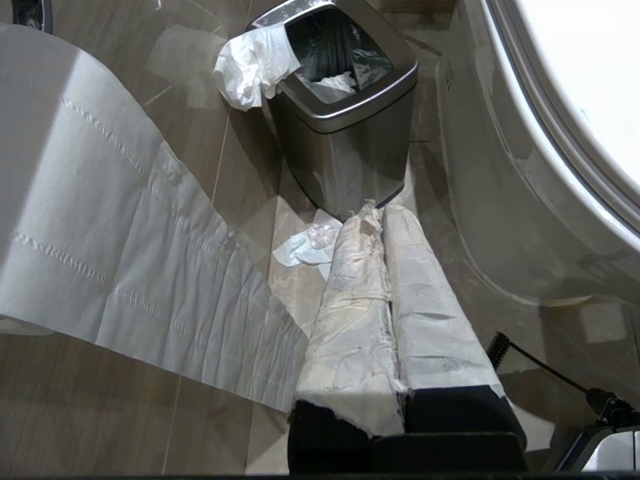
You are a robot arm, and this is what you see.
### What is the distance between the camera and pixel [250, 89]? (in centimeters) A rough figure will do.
56 cm

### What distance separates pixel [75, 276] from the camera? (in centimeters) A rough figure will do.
17 cm

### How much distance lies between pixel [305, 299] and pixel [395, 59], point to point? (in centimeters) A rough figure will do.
41 cm

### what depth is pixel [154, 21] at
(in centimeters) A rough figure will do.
38 cm

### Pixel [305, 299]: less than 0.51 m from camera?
no

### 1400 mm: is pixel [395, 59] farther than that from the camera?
no

